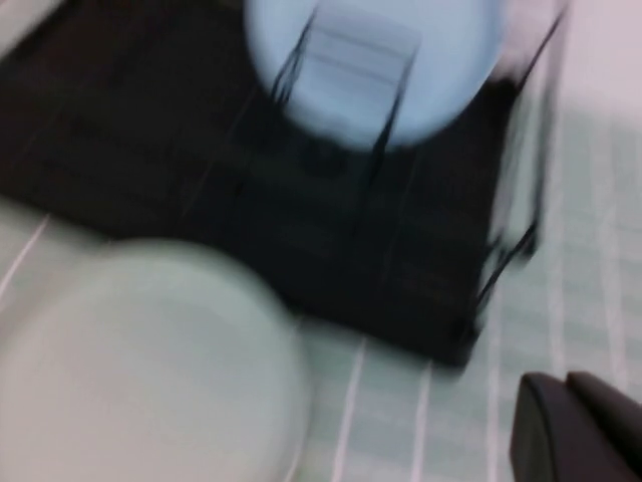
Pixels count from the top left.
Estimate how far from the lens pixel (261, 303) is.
About 402 mm.
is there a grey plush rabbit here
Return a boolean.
false
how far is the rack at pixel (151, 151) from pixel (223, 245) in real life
Straight line: 105 mm.
